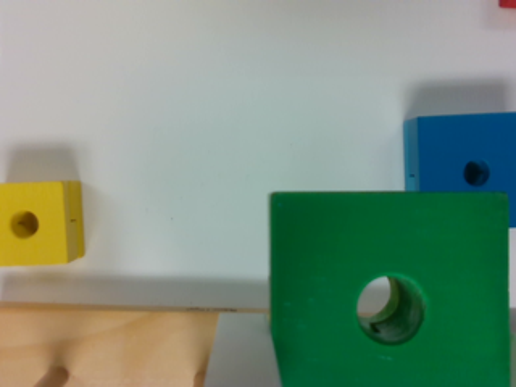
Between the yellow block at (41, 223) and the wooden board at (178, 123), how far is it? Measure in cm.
10.0
